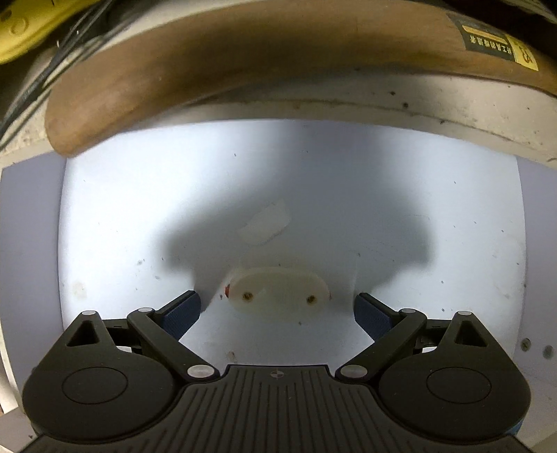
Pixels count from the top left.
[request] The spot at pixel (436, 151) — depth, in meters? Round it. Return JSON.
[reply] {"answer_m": 0.16}
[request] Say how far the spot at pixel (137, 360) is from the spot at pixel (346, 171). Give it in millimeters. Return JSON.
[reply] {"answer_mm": 148}
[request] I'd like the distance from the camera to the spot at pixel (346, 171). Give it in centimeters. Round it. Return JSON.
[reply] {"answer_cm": 16}
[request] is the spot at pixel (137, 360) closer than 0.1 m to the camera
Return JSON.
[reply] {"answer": true}
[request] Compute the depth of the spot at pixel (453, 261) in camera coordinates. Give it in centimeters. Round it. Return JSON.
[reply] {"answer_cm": 15}
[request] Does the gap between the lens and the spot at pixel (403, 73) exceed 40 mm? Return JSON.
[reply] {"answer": true}
